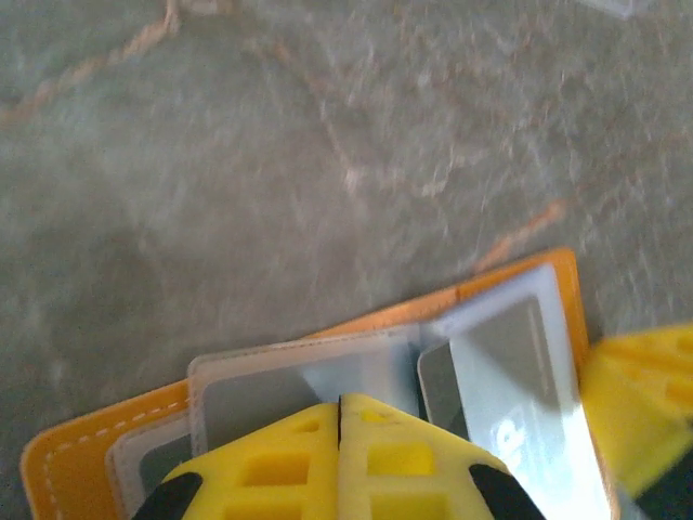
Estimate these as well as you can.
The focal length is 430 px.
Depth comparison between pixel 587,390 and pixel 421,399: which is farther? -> Pixel 587,390.
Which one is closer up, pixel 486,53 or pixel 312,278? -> Pixel 312,278.
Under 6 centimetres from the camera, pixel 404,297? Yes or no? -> No.
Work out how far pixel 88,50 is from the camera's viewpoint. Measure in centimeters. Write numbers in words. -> Eight centimetres.
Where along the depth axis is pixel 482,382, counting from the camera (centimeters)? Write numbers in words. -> Twelve centimetres.
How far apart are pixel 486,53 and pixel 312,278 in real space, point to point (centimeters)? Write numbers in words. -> Nine centimetres.
